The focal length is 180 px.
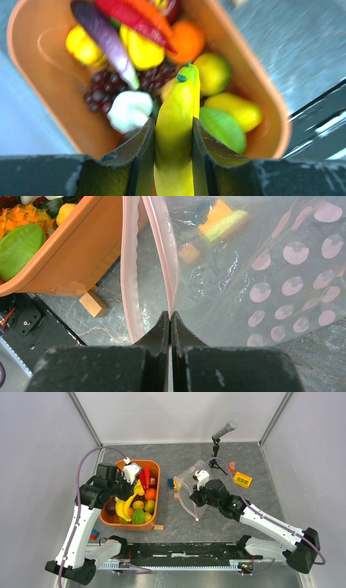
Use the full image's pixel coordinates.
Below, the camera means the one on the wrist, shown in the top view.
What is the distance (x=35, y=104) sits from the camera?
1.500 ft

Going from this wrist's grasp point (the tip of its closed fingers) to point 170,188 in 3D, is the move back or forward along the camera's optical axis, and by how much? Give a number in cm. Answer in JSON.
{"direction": "back", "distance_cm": 3.1}

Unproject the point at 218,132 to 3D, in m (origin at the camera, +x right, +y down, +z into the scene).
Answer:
(0.064, 0.052, 0.266)

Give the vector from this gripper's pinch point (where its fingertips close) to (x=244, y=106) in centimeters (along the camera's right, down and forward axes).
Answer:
(10.8, -0.6, 12.2)

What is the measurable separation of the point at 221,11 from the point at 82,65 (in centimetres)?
29.0

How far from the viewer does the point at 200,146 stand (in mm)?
86

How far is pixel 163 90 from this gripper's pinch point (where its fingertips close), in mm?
183

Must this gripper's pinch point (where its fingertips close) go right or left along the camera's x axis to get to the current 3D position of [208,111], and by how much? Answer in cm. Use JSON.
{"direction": "right", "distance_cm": 5.3}

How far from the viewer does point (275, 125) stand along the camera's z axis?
0.775 feet

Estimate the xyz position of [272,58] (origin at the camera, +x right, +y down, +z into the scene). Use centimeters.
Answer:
(20.3, -8.4, 36.7)

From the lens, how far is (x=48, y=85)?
27.3cm

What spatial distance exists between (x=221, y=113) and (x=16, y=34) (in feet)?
1.050

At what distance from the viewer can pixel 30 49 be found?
0.885 feet

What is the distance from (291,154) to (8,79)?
2.358ft

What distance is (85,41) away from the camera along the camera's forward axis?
1.033 ft

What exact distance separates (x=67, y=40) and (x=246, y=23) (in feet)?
1.163

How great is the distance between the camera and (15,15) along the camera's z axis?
24.2cm

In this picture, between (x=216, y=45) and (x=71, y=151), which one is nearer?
(x=216, y=45)

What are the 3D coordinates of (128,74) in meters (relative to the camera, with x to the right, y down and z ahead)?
(-0.079, -0.040, 0.297)

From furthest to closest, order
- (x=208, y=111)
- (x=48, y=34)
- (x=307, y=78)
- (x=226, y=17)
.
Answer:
(x=307, y=78)
(x=48, y=34)
(x=208, y=111)
(x=226, y=17)

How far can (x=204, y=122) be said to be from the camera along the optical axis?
0.268 m

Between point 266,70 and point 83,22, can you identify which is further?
point 266,70

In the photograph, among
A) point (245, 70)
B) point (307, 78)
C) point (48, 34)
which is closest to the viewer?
point (245, 70)

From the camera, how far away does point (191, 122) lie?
0.120 meters

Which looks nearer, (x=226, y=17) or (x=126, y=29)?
(x=226, y=17)

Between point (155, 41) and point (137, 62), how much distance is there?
62 mm

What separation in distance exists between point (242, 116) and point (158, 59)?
17.6cm
